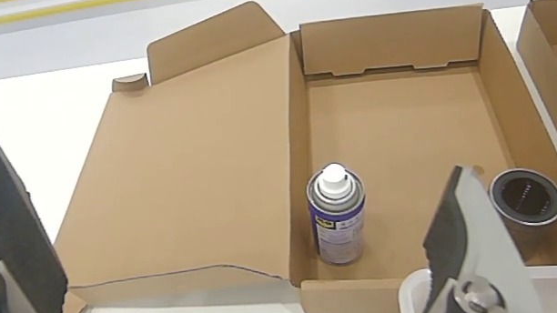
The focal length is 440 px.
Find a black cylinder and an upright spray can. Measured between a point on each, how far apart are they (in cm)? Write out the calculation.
Black cylinder: at (524, 202), depth: about 33.1 cm
Upright spray can: at (336, 213), depth: about 32.5 cm
Gap across the image: about 14.9 cm
Depth gap = 33.1 - 32.5 = 0.6 cm
Total distance = sqrt(gap across the image^2 + depth gap^2) = sqrt(14.9^2 + 0.6^2) = 14.9 cm
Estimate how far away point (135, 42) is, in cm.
212.1
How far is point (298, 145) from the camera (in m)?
0.441
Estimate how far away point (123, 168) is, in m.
0.506
